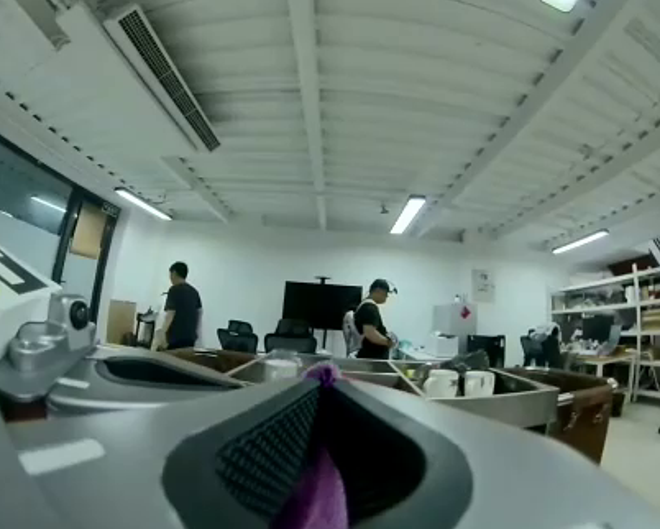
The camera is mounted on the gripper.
Weighing the spot at [362, 414] against the spot at [214, 449] for camera distance, the nearer is the spot at [214, 449].
Weighing the spot at [255, 455] against the spot at [358, 411] for camera distance, the nearer is the spot at [255, 455].
The estimated depth of the spot at [296, 427] from the camera is 92 millimetres.
From where the picture was taken, the spot at [270, 388] is about 98 millimetres away.
